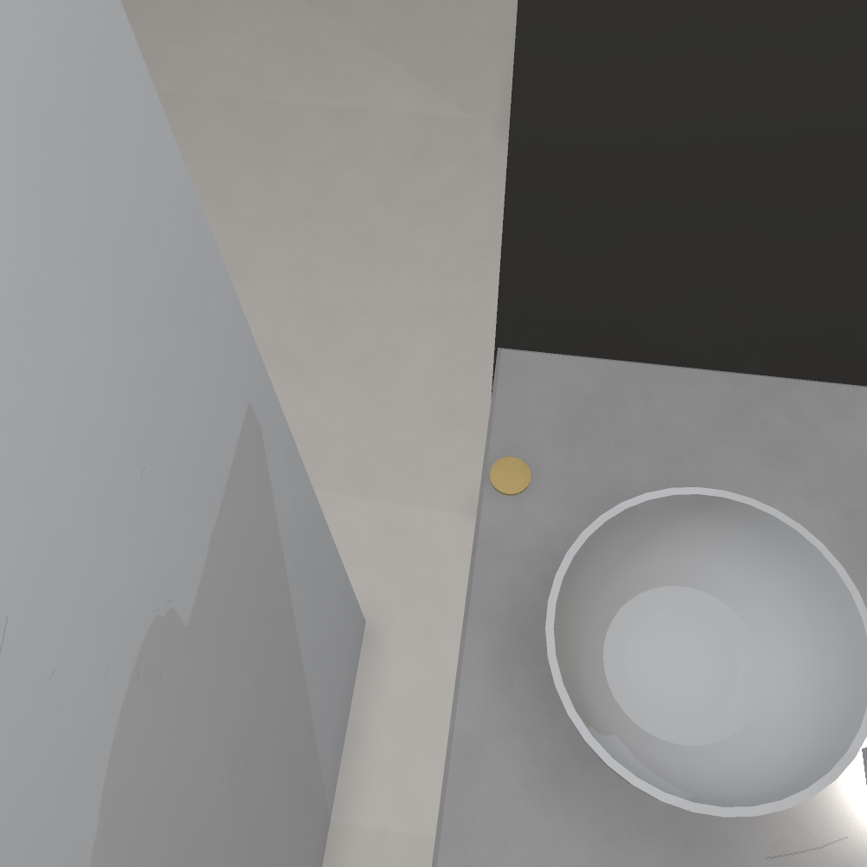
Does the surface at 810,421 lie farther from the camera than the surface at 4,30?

Yes.

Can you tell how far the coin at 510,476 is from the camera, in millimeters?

Roughly 384mm.

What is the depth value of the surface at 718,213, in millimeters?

Roughly 539mm.

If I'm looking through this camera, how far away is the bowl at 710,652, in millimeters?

Roughly 345mm.

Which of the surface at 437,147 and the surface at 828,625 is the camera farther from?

The surface at 437,147.

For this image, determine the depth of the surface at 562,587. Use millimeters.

Roughly 321mm.

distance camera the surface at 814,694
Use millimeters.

Roughly 321mm.

